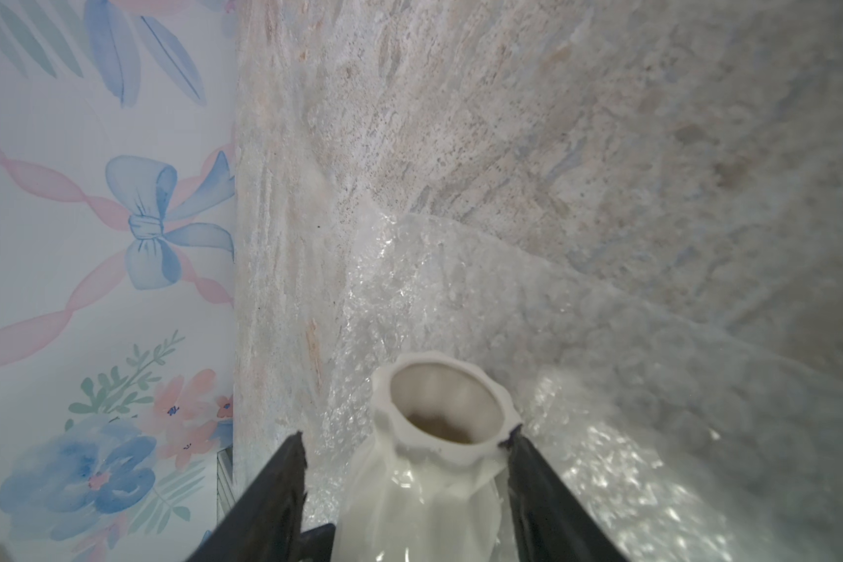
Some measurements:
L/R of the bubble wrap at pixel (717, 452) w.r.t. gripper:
Right.
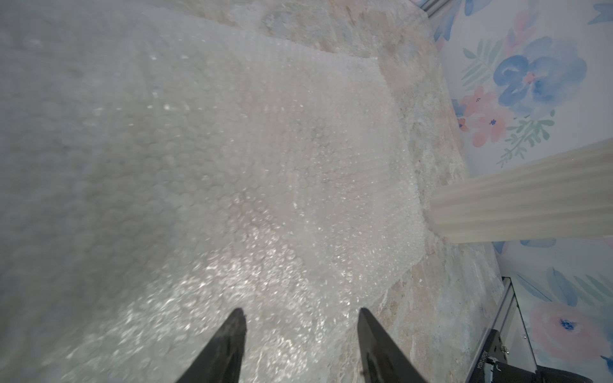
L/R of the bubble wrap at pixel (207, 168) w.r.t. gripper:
Left.
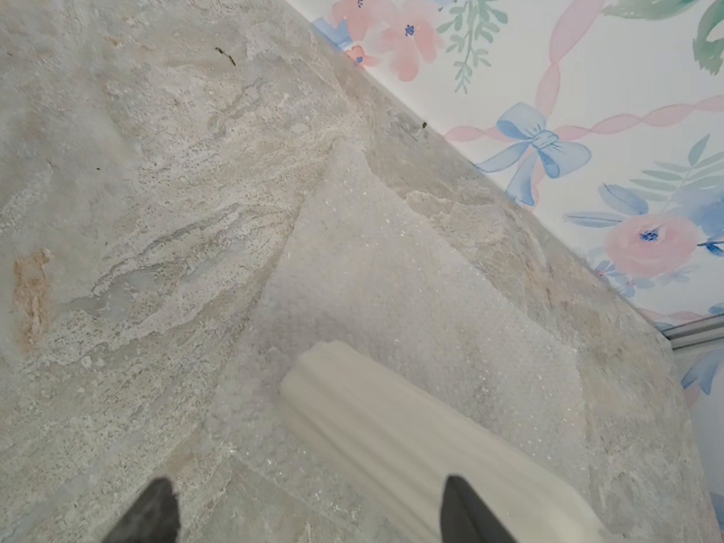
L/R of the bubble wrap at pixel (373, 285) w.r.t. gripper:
Right.
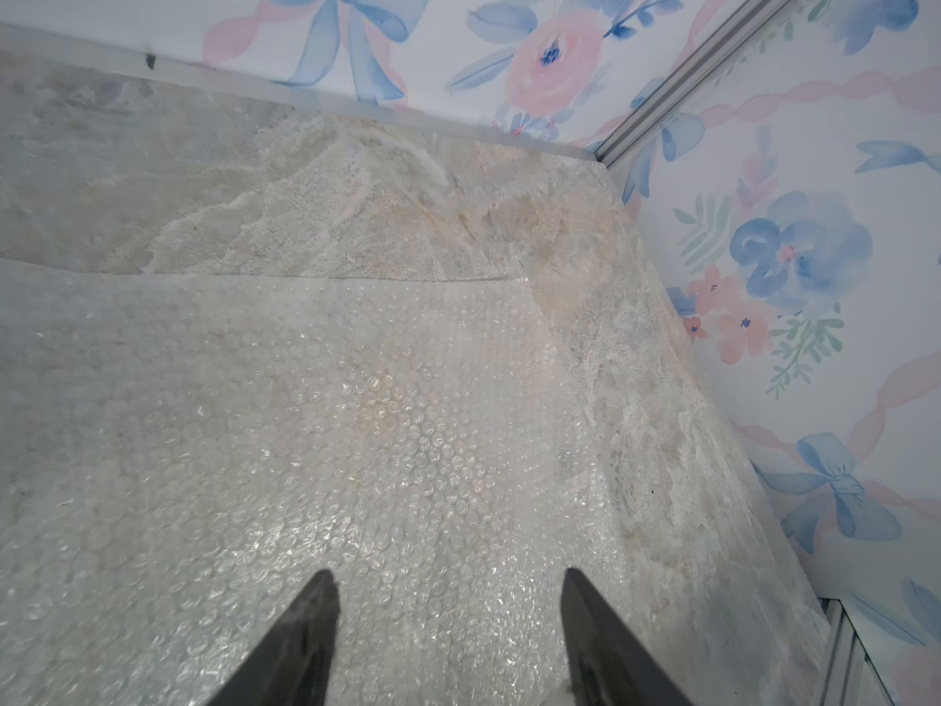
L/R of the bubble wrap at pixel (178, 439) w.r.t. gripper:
Left.
